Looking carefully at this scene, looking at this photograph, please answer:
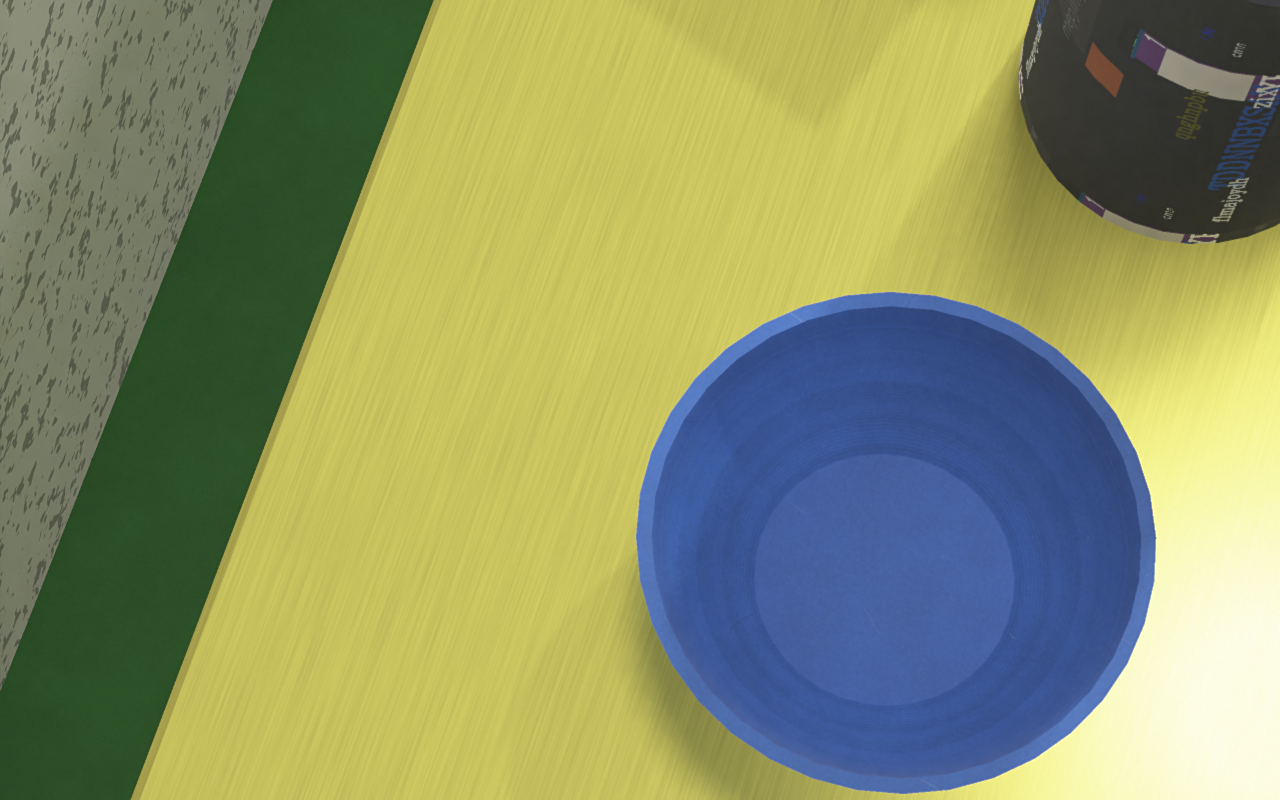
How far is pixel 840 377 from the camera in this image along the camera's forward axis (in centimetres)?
72.3

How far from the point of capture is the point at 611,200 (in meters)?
0.752

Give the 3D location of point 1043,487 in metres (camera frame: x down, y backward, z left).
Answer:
(0.017, -0.721, -0.080)

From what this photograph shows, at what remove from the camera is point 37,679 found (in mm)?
1456

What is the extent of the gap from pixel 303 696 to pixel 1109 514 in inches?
6.42

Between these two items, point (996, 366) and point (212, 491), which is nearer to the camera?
point (996, 366)

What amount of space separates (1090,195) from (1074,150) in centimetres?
1.5

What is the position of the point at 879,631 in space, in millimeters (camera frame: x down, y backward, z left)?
(46, -720, -48)

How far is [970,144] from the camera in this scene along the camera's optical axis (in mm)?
757

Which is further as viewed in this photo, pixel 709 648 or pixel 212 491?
pixel 212 491

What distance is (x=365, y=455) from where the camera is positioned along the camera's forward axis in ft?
2.407

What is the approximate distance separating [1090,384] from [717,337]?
82mm

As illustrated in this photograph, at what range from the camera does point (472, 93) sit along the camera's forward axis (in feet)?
2.489

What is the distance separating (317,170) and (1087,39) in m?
0.867

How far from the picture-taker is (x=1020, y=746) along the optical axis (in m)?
0.685

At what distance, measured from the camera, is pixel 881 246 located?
2.459 feet

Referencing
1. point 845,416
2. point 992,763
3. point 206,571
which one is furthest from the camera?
point 206,571
